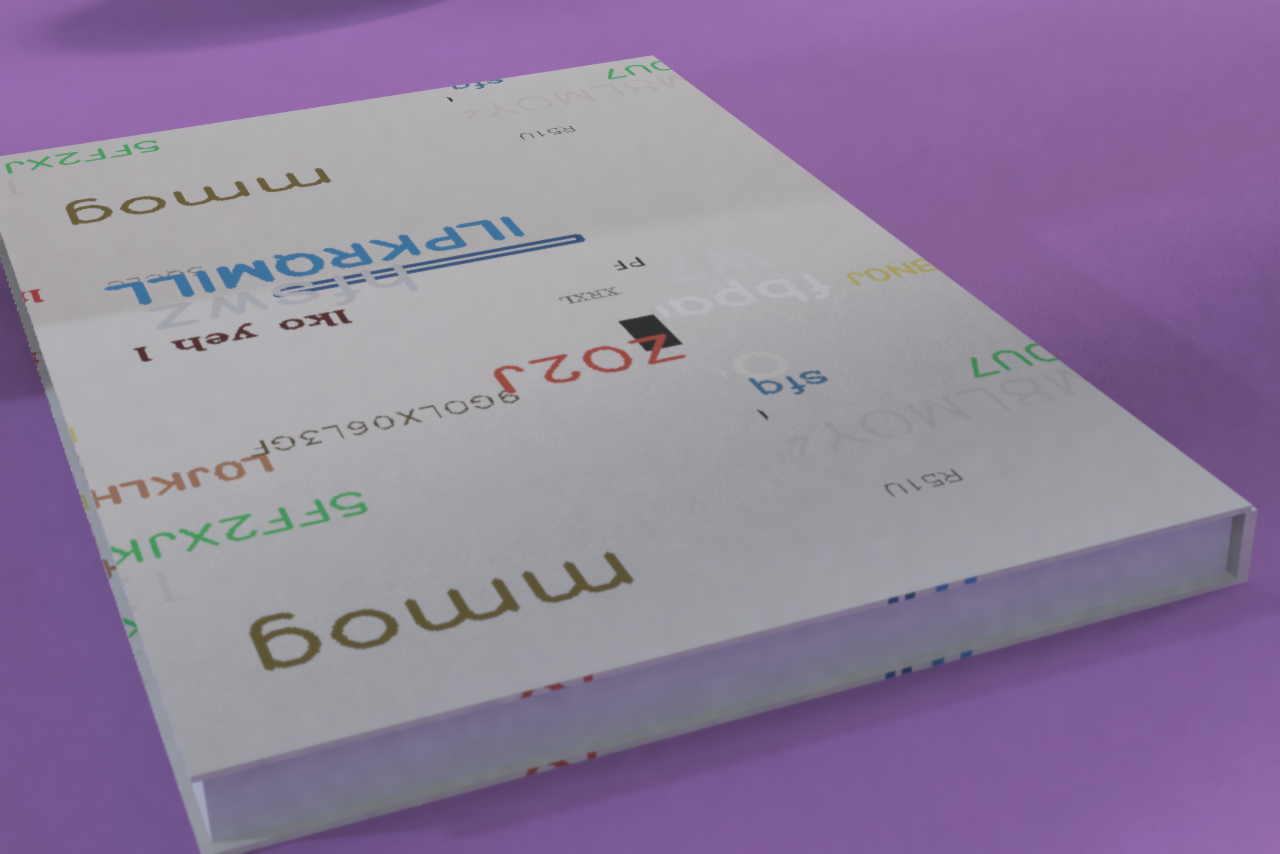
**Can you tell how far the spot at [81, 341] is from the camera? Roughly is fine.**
Approx. 0.35 meters.

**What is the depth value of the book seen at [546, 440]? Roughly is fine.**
Approx. 0.31 meters.

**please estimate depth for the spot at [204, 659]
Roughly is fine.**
Approx. 0.26 meters.

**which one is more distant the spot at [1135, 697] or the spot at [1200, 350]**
The spot at [1200, 350].

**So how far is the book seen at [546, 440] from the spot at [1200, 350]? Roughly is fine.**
Approx. 0.12 meters.

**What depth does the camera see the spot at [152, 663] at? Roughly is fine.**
Approx. 0.26 meters.

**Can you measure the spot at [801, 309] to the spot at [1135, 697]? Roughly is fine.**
Approx. 0.10 meters.

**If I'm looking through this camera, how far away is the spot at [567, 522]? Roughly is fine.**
Approx. 0.29 meters.

